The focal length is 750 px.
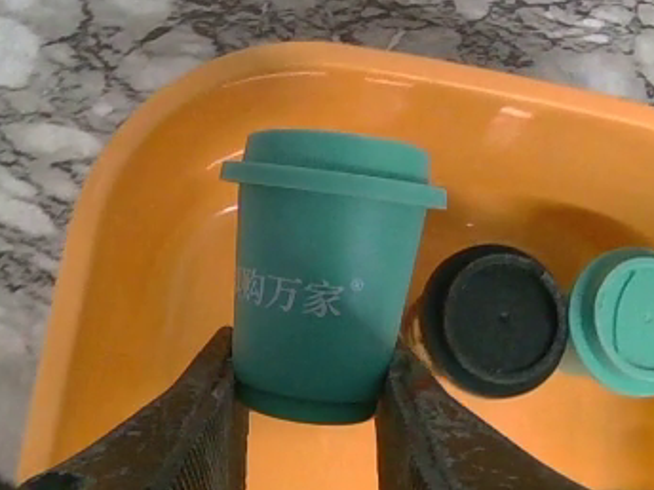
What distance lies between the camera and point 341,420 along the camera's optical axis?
4.71 inches

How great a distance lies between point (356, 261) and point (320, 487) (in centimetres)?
10.4

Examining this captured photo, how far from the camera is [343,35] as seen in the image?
22.6 cm

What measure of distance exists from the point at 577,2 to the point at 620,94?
33 millimetres

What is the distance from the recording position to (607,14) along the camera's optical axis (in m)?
0.24

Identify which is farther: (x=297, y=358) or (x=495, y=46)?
(x=495, y=46)

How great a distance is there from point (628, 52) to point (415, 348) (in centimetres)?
13.4

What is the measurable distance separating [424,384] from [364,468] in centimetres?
9.8

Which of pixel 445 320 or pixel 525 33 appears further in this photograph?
pixel 525 33

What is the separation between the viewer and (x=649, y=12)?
24.6 cm

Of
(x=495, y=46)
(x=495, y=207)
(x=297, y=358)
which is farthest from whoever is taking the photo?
(x=495, y=46)

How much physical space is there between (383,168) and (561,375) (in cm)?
12.2

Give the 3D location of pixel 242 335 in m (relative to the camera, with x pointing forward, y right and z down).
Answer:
(0.124, -0.014, 0.015)

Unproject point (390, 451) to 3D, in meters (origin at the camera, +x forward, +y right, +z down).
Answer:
(0.113, 0.010, 0.032)

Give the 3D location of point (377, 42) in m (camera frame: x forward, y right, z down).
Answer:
(0.228, 0.015, -0.062)

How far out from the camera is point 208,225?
0.661 ft

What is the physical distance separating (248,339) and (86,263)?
36mm

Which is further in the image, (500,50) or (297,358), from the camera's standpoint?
(500,50)

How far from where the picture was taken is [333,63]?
5.95 inches

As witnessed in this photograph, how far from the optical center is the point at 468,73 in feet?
0.51

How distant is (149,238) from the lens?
0.18 meters

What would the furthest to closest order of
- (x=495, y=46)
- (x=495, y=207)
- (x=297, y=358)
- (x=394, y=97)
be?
(x=495, y=46), (x=495, y=207), (x=394, y=97), (x=297, y=358)

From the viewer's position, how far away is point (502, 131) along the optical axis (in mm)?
170
